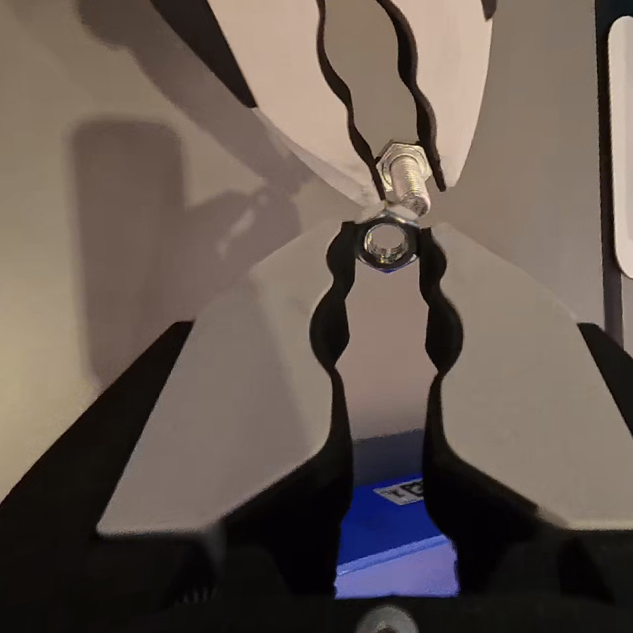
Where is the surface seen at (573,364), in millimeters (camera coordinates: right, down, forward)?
(41, 7, 83)

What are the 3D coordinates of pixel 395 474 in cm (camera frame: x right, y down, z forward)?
(5.3, 9.8, 35.7)

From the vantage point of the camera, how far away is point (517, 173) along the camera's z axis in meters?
0.380

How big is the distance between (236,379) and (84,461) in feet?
0.072

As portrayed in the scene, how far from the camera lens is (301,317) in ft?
0.325

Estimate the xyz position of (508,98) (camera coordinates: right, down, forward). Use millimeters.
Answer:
(141, -161, 371)

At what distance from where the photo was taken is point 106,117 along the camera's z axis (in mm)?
276

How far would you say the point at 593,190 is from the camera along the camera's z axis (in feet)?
1.353

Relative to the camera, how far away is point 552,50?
1.264ft

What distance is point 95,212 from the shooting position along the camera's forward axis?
0.914ft

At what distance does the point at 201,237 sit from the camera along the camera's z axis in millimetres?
299

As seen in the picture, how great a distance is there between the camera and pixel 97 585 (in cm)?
6.6

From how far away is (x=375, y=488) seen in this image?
1.103ft
